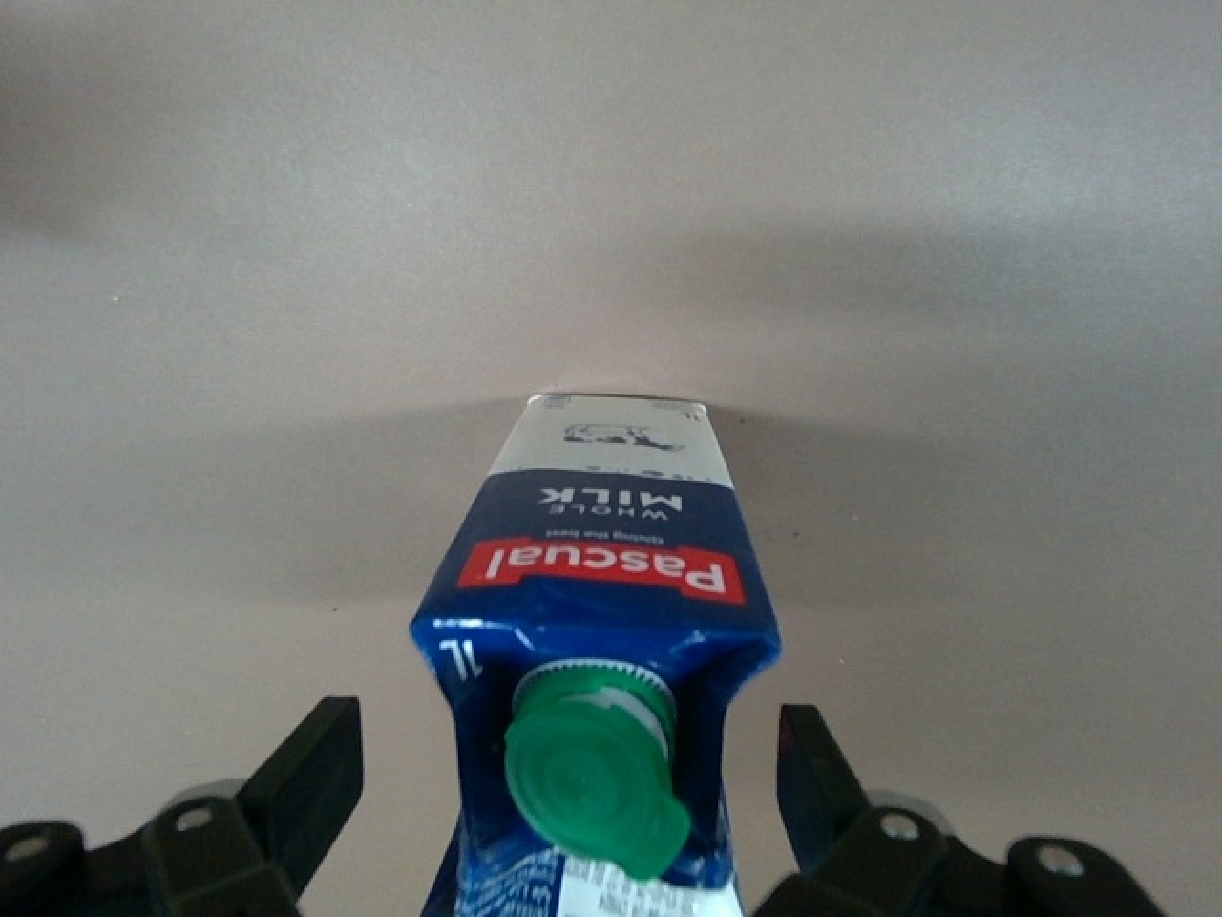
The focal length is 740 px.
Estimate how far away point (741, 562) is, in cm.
15.9
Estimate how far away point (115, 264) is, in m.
0.297
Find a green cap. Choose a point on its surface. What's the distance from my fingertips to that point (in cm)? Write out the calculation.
Where the fingertips would meet: pixel (570, 746), depth ≈ 16.4 cm
Green cap: pixel (592, 734), depth ≈ 11.8 cm
Forward = object depth - fingertip depth = 11.8 - 16.4 = -4.6 cm
Right of the fingertips ≈ 0.6 cm
Down from the fingertips ≈ -1.9 cm
Total distance = sqrt(forward^2 + right^2 + down^2) = sqrt((-4.6)^2 + 0.6^2 + (-1.9)^2) = 5.0 cm
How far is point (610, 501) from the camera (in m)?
0.182
